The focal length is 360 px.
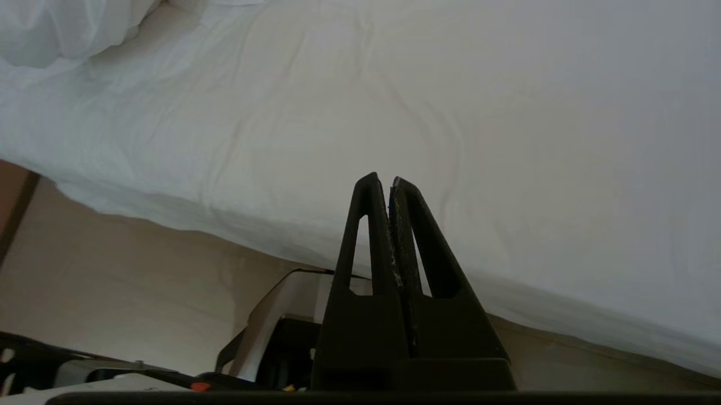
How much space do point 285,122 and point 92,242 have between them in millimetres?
1551

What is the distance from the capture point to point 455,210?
363 mm

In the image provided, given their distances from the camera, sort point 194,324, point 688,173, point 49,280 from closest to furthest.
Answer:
point 688,173 → point 194,324 → point 49,280

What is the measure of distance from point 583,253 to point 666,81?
6.54 inches

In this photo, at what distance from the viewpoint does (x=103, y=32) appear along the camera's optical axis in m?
0.512

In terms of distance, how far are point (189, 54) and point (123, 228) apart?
123.8cm

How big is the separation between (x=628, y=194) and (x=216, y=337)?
1305 millimetres

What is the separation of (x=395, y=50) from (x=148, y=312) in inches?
56.25

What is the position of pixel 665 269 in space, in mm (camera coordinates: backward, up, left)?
(-286, -51, -241)

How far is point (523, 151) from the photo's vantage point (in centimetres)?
34.6

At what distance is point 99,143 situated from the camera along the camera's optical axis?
2.058 ft

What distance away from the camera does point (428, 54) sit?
0.410 meters

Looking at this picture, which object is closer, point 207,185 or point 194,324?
point 207,185

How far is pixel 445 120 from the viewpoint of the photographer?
38.3 centimetres

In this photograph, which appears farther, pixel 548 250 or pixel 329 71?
pixel 329 71

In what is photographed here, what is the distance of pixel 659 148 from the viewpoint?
30.3 cm

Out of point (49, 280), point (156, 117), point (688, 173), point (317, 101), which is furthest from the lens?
point (49, 280)

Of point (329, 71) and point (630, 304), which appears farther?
point (329, 71)

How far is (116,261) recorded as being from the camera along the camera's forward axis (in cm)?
151.3

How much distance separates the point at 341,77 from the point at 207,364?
1.209 metres

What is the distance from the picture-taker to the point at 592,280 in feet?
1.002

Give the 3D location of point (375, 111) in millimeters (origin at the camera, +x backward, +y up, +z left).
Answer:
(-419, 108, -16)

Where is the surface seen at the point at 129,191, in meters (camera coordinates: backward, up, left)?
(-0.651, 0.024, 0.414)
